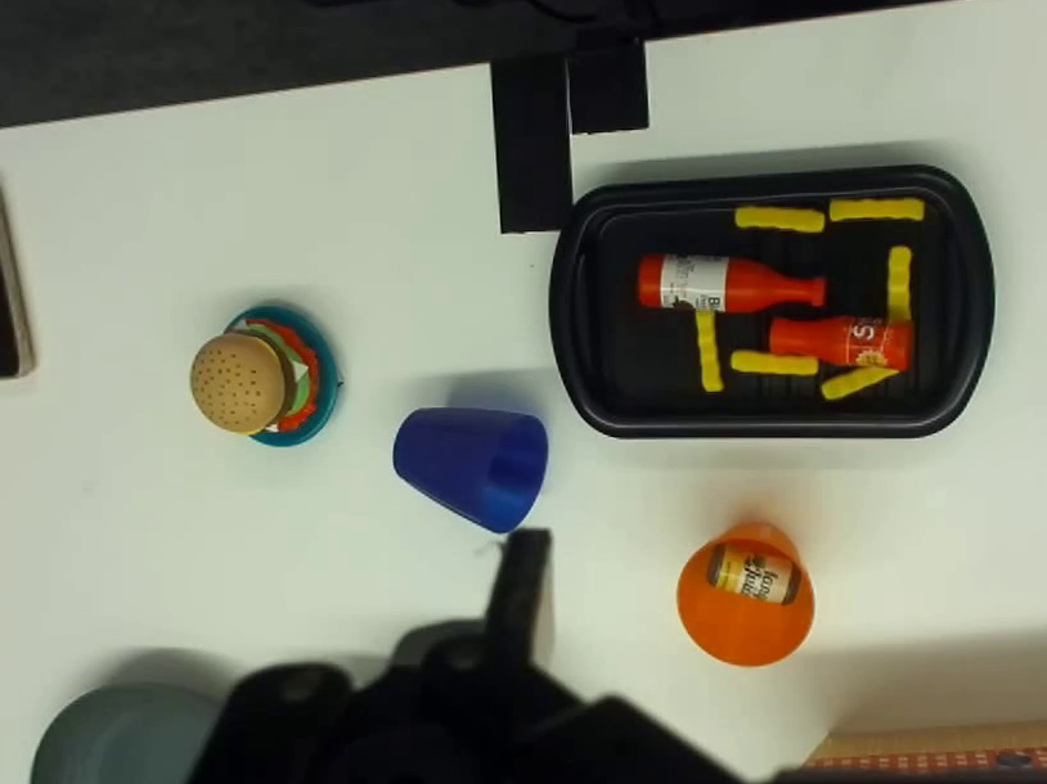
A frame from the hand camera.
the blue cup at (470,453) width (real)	6.8 cm
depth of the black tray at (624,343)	60.4 cm
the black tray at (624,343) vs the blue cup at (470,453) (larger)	the black tray
